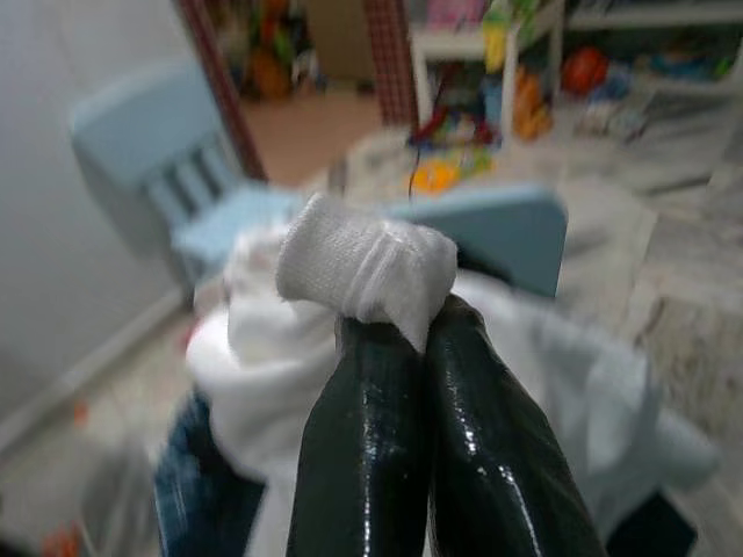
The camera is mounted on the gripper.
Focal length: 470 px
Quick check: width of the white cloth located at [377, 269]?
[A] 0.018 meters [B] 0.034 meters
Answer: A
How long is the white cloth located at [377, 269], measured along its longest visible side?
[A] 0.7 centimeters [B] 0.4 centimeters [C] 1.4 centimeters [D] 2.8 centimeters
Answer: D
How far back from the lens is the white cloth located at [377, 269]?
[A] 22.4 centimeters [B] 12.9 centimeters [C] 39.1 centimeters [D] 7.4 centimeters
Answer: D
